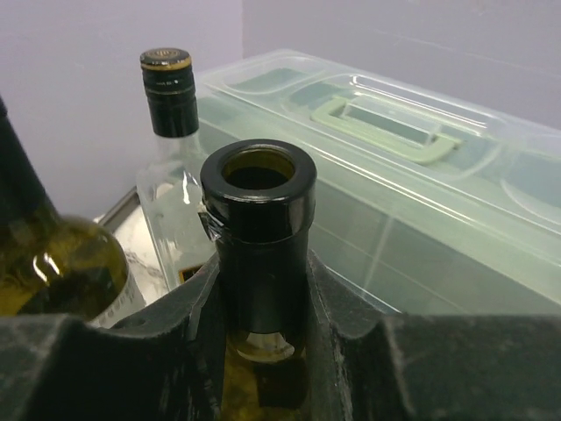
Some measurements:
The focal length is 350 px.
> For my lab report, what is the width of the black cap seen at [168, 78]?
Roughly 0.028 m.
